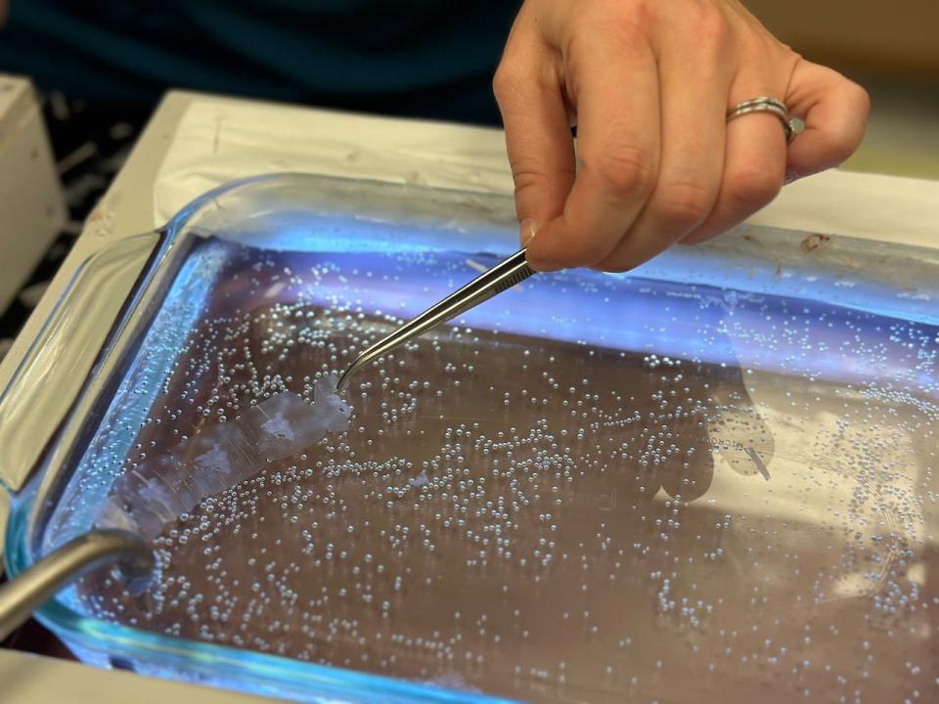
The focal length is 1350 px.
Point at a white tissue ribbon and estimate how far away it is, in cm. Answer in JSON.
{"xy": [220, 460], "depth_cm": 36.9}
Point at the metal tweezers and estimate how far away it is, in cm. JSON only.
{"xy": [448, 308], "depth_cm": 37.2}
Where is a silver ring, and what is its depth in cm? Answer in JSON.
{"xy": [772, 109], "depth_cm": 33.4}
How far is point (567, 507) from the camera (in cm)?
36.6
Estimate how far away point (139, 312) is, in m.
0.389
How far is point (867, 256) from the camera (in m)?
0.413
